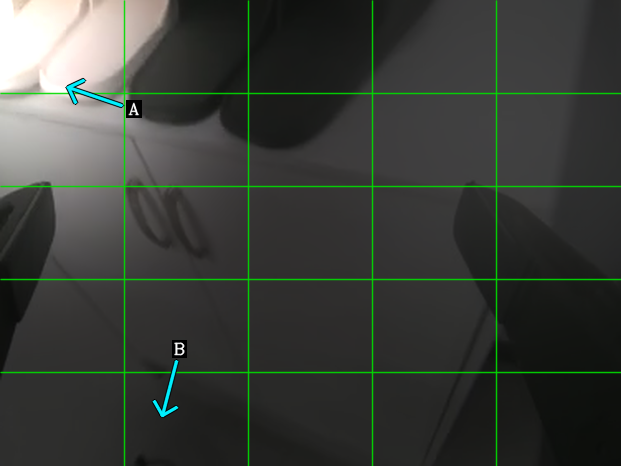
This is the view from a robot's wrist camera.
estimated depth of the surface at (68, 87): 41.7cm.
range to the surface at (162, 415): 106.7cm.
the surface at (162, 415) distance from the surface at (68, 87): 82.1cm.
